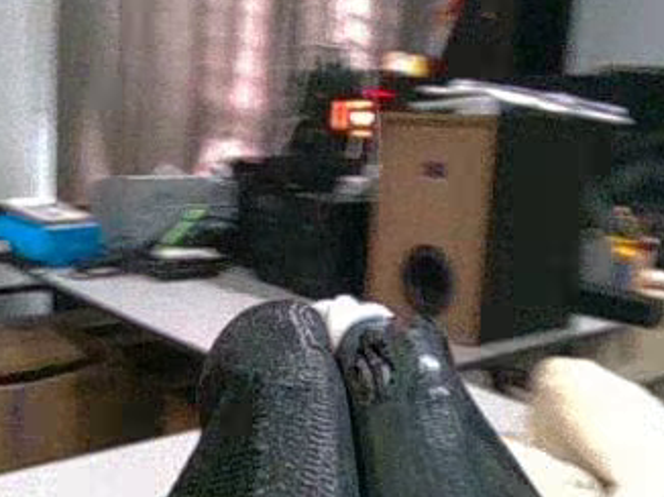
Measured from the camera, is pixel x=290, y=349 farther than pixel x=280, y=495? Return a boolean.
true
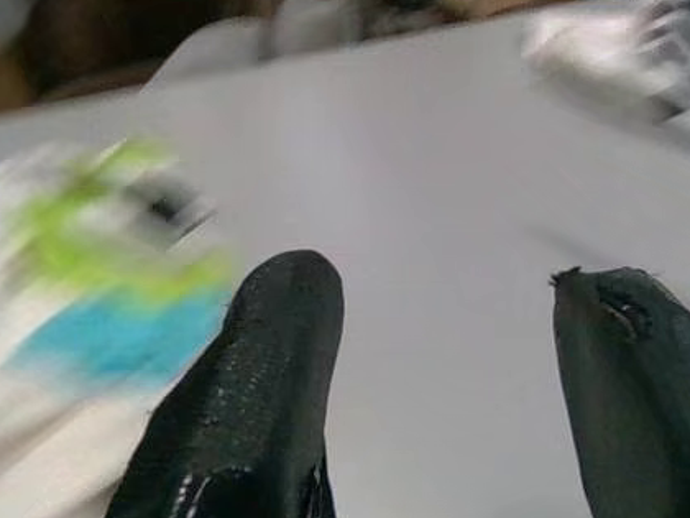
Measured from the camera, is pixel x=143, y=255 farther than pixel x=615, y=84? Return a boolean.
false
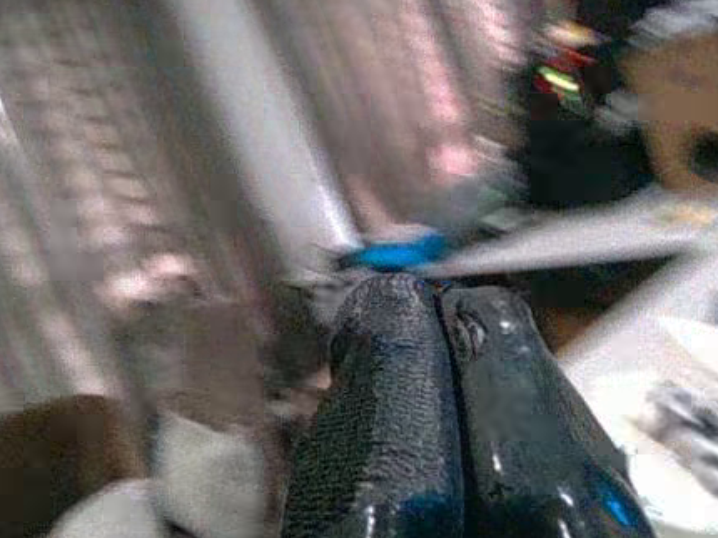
Measured from the camera, is pixel x=682, y=487 farther than pixel x=369, y=351? Return a boolean.
true
